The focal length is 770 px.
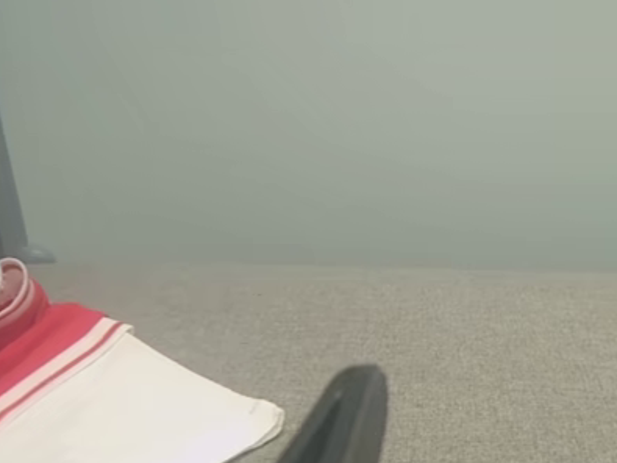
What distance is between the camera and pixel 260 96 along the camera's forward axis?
2.556ft

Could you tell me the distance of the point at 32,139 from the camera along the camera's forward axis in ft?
2.771

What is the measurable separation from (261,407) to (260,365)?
0.163ft

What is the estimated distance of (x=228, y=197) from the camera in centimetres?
82.7

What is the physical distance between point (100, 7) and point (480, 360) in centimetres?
54.5

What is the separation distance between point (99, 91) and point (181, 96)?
0.075 metres

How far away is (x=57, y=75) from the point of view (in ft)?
2.664

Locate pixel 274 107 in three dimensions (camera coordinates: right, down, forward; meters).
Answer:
(-0.028, -0.116, 0.781)

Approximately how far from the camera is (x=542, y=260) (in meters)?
0.776

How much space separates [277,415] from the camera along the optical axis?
13.08 inches

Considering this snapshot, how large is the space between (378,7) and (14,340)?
452 millimetres

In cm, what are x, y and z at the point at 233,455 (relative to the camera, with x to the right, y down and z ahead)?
(-2.8, 8.7, 31.8)

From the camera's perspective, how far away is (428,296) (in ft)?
1.503

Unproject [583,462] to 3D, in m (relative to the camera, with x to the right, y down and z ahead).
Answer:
(0.107, 0.093, 0.291)

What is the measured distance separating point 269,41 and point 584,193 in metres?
0.332

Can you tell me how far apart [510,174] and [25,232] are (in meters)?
0.490

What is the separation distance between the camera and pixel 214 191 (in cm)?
82.7

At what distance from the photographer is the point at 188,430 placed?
0.337 m
